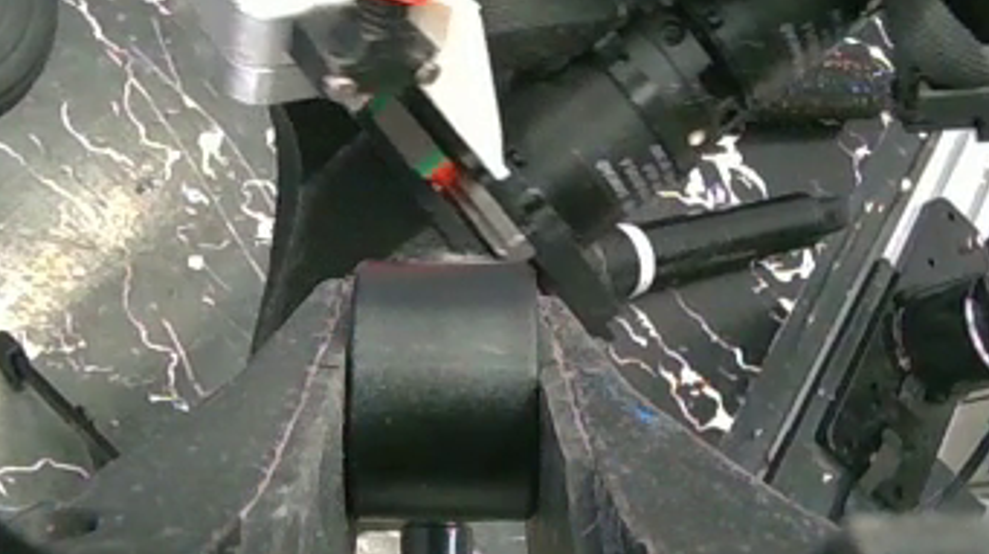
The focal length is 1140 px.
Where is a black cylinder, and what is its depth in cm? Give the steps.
Pixel: (442, 422)
Edges: (442, 265), (442, 520)
Size in pixels = 520 − 265 = 255 px
True size ≈ 2.9 cm
Depth = focal length × true size / size in pixels = 1140 × 2.9 / 255 = 13.0 cm
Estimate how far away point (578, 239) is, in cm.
28.6
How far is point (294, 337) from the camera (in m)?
0.121
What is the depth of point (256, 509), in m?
0.077
